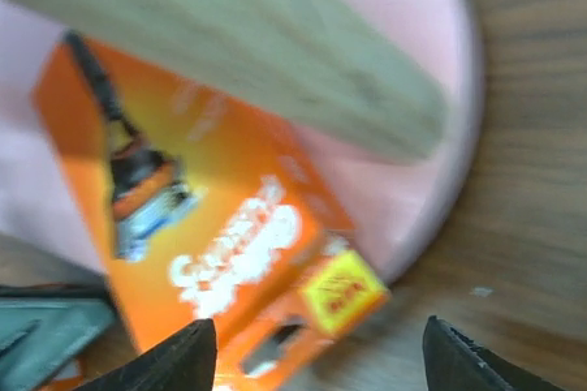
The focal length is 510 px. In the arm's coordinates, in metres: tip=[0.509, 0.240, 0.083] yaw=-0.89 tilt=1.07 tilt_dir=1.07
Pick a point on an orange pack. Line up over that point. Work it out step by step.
Orange pack: at (215, 222)
Where the gripper would land: (412, 324)
Offset right in the picture: about -0.055 m
Offset up in the picture: about 0.038 m
Picture right, in the arm's axes = (cos(yaw), sin(yaw)) = (cos(-0.89), sin(-0.89)) = (0.629, -0.777)
Picture up, in the arm's axes = (-sin(yaw), cos(yaw)) = (0.777, 0.629)
Move = offset right * picture right + offset up * picture up = -0.055 * (0.629, -0.777) + 0.038 * (0.777, 0.629) = (-0.005, 0.067) m
Goal = tip + move = (0.509, 0.240) + (-0.005, 0.067) = (0.504, 0.307) m
Length of the move = sqrt((-0.005)^2 + 0.067^2) = 0.067 m
Already lined up (within 0.02 m)? 0.067 >= 0.02, so no
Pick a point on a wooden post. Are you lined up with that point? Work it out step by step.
Wooden post: at (236, 18)
Where the gripper would land: (412, 324)
Offset right in the picture: about 0.022 m, ignoring height (the point only appears left of the landing spot because of the viewpoint)
Offset up in the picture: about 0.061 m
Picture right, in the arm's axes = (cos(yaw), sin(yaw)) = (cos(-0.89), sin(-0.89)) = (0.629, -0.777)
Picture up, in the arm's axes = (-sin(yaw), cos(yaw)) = (0.777, 0.629)
Move = offset right * picture right + offset up * picture up = 0.022 * (0.629, -0.777) + 0.061 * (0.777, 0.629) = (0.061, 0.021) m
Goal = tip + move = (0.509, 0.240) + (0.061, 0.021) = (0.570, 0.261) m
Length of the move = sqrt(0.061^2 + 0.021^2) = 0.065 m
Lined up (within 0.02 m)? 0.065 >= 0.02, so no
